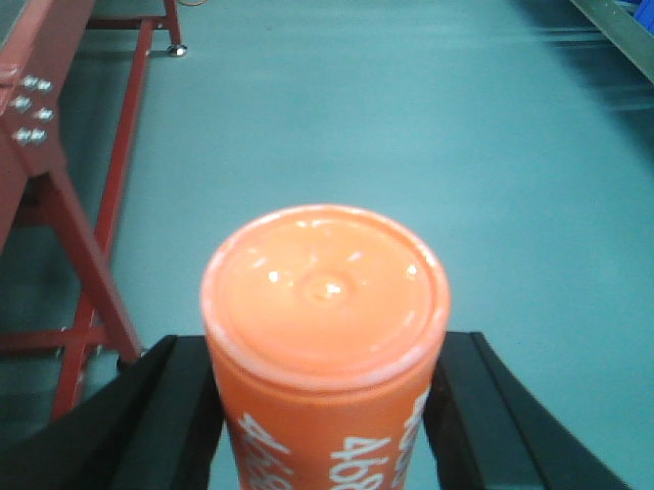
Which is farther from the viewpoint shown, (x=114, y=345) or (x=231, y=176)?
(x=231, y=176)

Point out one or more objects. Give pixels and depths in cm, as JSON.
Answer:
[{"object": "orange cylinder", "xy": [325, 338], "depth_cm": 10.0}]

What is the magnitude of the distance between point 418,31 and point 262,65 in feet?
2.502

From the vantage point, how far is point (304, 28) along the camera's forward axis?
7.316 ft

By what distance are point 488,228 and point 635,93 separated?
1.084m

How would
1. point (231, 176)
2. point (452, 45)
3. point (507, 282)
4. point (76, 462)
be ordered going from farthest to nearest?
point (452, 45), point (231, 176), point (507, 282), point (76, 462)

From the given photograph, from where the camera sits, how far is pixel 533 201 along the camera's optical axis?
1628 millimetres

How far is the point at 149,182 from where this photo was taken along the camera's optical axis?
1561 mm

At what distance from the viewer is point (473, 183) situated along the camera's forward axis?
65.43 inches

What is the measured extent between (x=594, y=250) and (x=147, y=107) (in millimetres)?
1534

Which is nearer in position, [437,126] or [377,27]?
[437,126]

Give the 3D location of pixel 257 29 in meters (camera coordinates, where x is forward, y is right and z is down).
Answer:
(2.196, -0.251, -0.841)

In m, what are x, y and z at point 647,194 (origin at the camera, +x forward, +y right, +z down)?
(1.688, 1.106, -0.094)

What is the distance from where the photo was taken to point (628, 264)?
1487mm

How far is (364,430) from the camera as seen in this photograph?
0.334 feet

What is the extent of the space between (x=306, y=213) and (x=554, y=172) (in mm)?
1788

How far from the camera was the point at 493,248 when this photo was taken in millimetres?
1491

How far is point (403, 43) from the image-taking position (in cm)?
220.1
